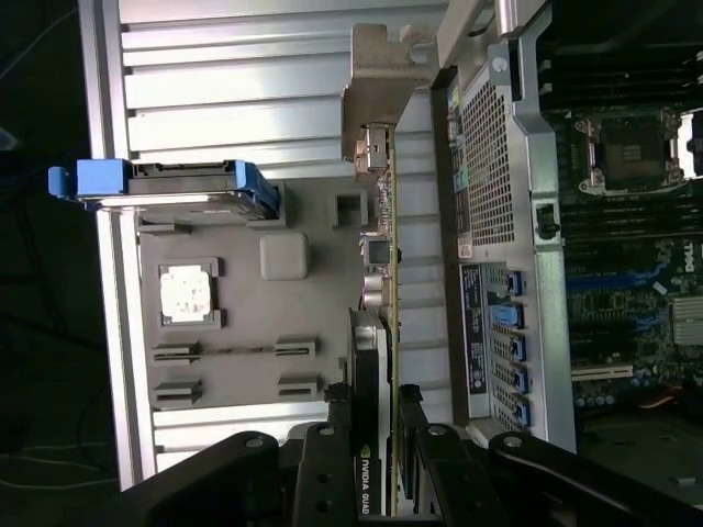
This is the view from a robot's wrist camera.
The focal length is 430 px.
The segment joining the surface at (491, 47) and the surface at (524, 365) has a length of 0.194 metres.
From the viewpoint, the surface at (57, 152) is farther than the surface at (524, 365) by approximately 0.956 metres.
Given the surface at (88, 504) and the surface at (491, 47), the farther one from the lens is the surface at (88, 504).
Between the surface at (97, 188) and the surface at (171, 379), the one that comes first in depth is the surface at (97, 188).
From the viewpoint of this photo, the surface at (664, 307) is 0.396 metres away.
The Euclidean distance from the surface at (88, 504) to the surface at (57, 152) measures 1.027 metres.
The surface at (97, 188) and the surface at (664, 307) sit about 0.468 metres from each other.
